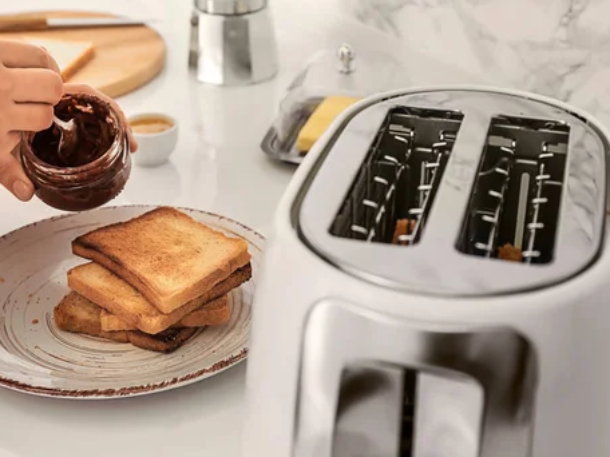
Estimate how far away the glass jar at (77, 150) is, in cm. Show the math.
Edge pixels: (75, 93), (74, 211)
Real size ≈ 12.2 cm
Apparent size = √((75 - 74)² + (211 - 93)²) = 118 px
Focal length ≈ 990 px
Depth = focal length · real size / apparent size = 990 · 12.2 / 118 = 102.4 cm
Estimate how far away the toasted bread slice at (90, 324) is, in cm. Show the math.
Edge pixels: (54, 307), (181, 345)
Real size ≈ 11.9 cm
Apparent size = √((181 - 54)² + (345 - 307)²) = 133 px
Depth = focal length · real size / apparent size = 990 · 11.9 / 133 = 88.6 cm
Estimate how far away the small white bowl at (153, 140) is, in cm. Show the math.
Edge pixels: (153, 112), (153, 167)
Real size ≈ 6.7 cm
Apparent size = 167 - 112 = 55 px
Depth = focal length · real size / apparent size = 990 · 6.7 / 55 = 120.6 cm
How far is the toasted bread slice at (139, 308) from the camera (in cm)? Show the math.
Edge pixels: (66, 275), (251, 277)
Real size ≈ 16.3 cm
Apparent size = √((251 - 66)² + (277 - 275)²) = 185 px
Depth = focal length · real size / apparent size = 990 · 16.3 / 185 = 87.2 cm
